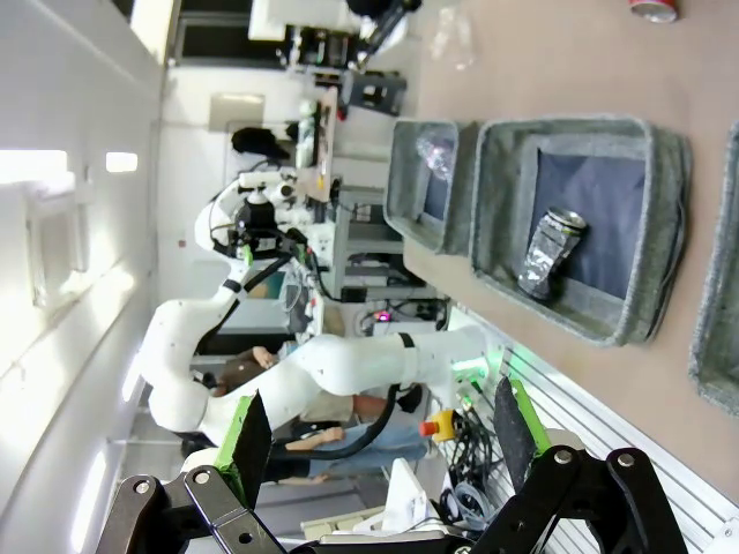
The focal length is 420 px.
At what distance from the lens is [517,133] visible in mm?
526

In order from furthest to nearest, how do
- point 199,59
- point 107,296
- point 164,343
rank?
1. point 199,59
2. point 107,296
3. point 164,343

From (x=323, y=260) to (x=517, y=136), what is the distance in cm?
207.7

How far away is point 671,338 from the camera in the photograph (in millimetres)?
347

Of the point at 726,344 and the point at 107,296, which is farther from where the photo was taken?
the point at 107,296

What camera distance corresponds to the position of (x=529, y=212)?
0.561 meters

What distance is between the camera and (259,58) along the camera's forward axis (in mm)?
4810

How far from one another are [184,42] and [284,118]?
1.753m

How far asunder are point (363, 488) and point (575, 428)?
142.35 inches

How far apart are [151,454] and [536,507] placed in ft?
13.641

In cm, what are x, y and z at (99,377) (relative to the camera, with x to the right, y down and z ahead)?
(-228.6, 77.3, 306.9)

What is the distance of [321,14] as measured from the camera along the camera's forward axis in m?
3.992

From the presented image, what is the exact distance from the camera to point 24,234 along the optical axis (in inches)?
73.66

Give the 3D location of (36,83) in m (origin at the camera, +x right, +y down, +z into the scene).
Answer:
(-1.990, -1.231, 1.752)

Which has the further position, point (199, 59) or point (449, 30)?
point (199, 59)

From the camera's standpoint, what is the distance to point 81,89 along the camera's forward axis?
94.62 inches

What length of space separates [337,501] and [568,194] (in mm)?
3967

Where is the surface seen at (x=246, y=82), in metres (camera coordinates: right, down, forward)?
(-1.539, -2.633, 4.839)

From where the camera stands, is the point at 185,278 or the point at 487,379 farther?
the point at 185,278

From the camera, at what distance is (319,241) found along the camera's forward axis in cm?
253.1

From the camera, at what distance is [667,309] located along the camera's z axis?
1.153 feet

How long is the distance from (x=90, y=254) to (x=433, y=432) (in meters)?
2.993

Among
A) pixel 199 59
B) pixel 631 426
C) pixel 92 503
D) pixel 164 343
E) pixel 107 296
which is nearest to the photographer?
pixel 631 426
